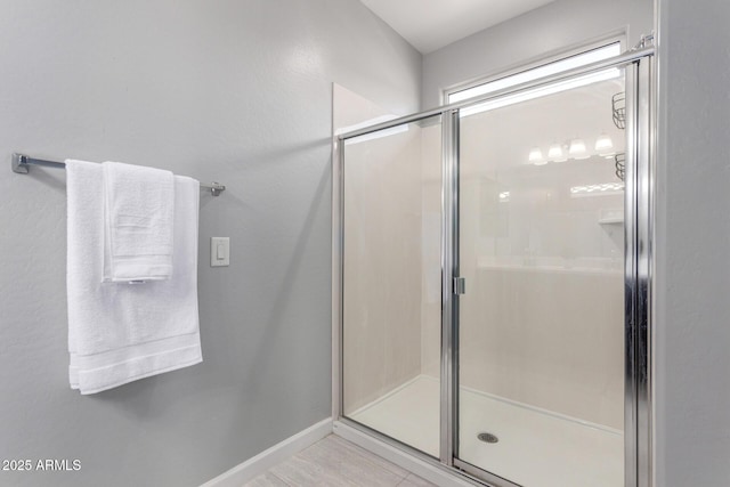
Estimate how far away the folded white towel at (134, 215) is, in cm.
109.6
